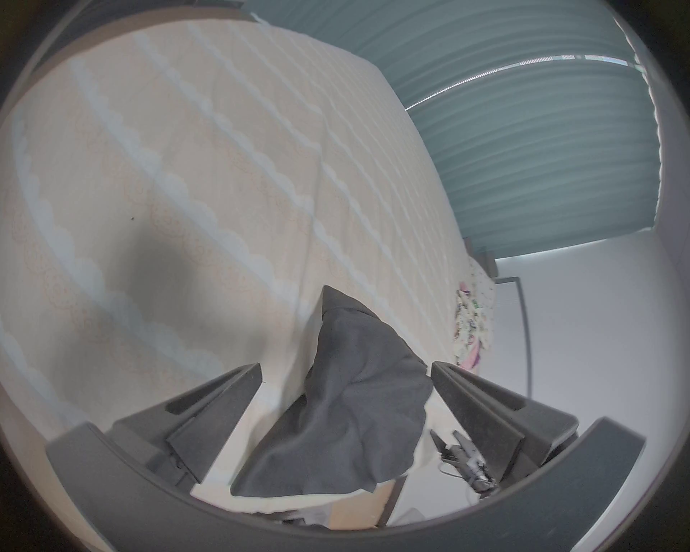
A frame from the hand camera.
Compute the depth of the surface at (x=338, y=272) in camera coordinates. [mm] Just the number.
197
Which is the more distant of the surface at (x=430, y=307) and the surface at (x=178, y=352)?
surface at (x=430, y=307)
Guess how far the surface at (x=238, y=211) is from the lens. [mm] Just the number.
124
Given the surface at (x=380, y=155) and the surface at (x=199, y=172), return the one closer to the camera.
surface at (x=199, y=172)
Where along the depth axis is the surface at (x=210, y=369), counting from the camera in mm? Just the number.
95
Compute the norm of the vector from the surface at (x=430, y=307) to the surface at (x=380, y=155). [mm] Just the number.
359
